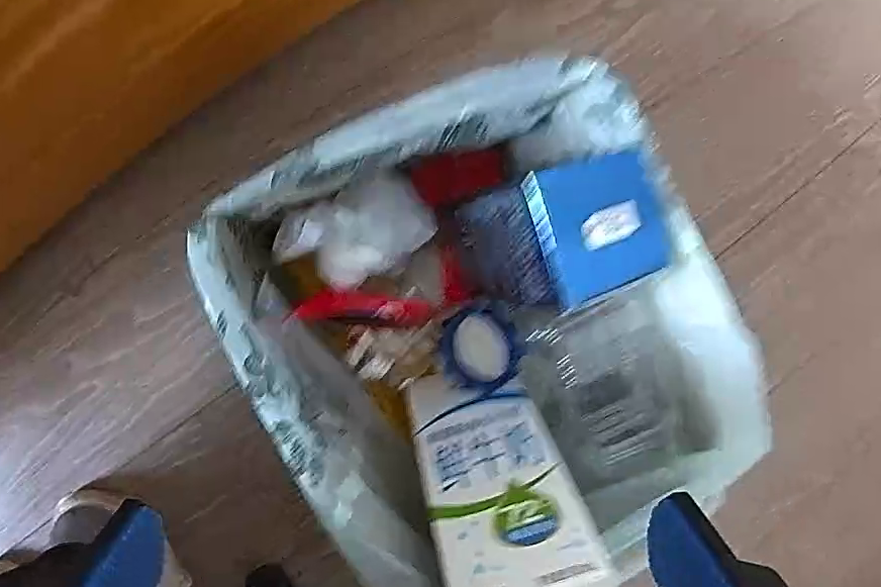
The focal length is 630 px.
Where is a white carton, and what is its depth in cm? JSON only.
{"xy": [531, 581], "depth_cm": 25.1}
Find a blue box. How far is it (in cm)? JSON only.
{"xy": [576, 230], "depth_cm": 25.3}
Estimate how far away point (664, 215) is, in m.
0.261
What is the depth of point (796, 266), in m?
0.506
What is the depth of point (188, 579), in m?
0.481
